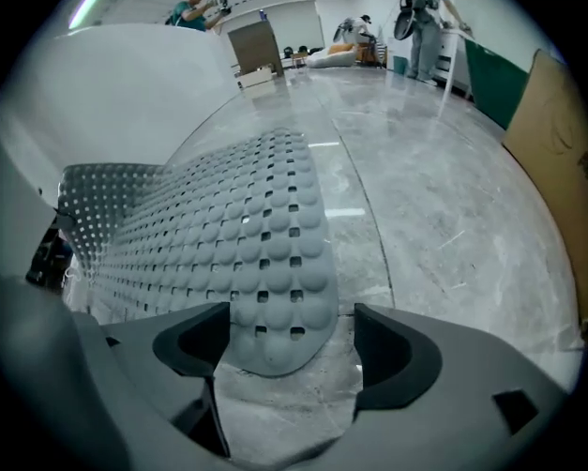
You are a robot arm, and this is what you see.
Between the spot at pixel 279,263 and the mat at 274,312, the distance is 4.1 cm.
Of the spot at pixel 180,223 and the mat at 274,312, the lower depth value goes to the mat at 274,312.
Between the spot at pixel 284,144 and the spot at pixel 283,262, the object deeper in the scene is the spot at pixel 284,144.
